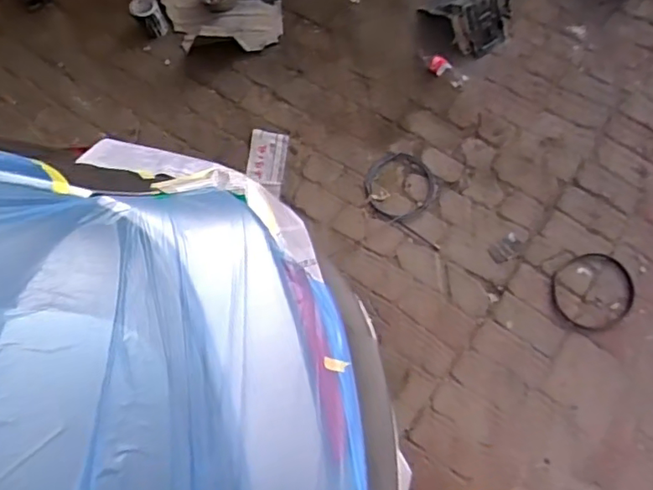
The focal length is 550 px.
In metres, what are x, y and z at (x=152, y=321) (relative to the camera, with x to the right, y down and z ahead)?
(-0.167, 0.074, 0.540)

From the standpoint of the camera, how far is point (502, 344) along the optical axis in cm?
172.2

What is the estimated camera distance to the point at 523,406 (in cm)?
168.9

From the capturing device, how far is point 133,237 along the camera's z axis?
575 mm

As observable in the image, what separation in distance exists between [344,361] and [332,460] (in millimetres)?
128

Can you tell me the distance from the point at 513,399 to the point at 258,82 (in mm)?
1437

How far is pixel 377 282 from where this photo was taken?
1.856 metres

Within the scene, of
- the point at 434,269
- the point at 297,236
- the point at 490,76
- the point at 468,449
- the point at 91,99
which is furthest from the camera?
the point at 91,99

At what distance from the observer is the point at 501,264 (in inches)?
70.73

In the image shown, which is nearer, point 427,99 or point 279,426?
point 279,426

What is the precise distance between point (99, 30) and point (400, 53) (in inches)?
47.32

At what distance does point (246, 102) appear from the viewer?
2.083 metres

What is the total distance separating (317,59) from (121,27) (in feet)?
2.655

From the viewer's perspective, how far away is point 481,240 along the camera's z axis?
1.829 m

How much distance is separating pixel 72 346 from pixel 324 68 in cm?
180.8

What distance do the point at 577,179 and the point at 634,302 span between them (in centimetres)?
47.3

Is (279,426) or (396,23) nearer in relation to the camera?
(279,426)

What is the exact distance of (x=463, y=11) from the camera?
2028 mm

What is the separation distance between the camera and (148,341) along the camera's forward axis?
529 millimetres

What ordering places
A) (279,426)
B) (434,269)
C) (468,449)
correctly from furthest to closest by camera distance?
(434,269), (468,449), (279,426)

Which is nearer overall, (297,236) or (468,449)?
(297,236)

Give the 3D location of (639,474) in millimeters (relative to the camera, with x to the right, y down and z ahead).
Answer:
(953, 699, 1627)

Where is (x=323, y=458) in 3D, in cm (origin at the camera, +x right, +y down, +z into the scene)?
(-0.2, 22.5, 58.1)
